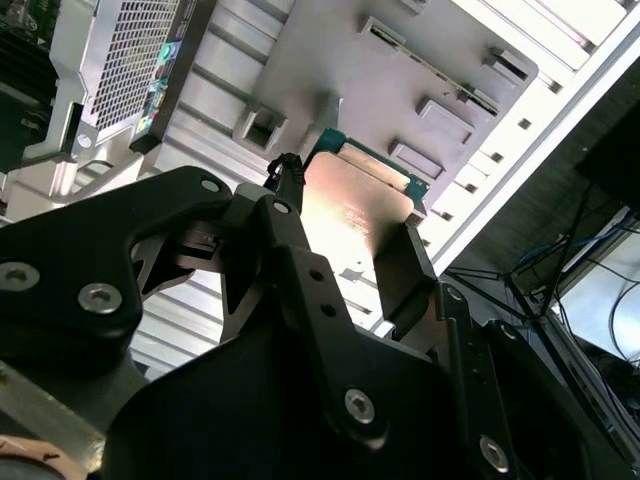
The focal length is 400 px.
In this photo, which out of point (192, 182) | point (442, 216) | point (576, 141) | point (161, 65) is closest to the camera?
point (192, 182)

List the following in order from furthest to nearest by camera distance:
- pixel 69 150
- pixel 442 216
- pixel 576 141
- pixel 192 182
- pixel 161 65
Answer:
pixel 576 141 > pixel 442 216 > pixel 161 65 > pixel 69 150 > pixel 192 182

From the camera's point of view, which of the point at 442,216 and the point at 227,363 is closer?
the point at 227,363

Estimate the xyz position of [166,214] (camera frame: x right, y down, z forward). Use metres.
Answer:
(-0.035, -0.005, 0.091)

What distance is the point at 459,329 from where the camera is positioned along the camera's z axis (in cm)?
10.0

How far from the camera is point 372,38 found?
327mm

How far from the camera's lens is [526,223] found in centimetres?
134.7

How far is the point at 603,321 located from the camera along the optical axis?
4.535 ft

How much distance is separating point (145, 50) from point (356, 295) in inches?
13.50

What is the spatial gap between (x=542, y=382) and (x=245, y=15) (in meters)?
0.36

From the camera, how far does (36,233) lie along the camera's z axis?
70mm

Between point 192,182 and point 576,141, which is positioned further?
point 576,141

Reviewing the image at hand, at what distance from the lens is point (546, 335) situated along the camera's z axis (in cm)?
107.0

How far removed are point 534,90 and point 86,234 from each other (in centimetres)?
40.5

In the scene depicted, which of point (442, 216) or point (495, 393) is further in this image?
point (442, 216)

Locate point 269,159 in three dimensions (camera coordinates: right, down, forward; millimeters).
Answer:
(-51, -80, 409)

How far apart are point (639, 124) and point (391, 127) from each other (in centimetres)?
113.8

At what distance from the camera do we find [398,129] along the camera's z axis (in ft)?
1.26

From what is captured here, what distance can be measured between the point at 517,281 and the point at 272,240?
1.49 metres

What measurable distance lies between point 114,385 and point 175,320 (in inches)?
19.64

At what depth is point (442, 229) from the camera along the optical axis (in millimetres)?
444

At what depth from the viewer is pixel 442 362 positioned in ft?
0.30

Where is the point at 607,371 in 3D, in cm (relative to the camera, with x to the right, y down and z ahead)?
(119.4, 55.7, 161.8)
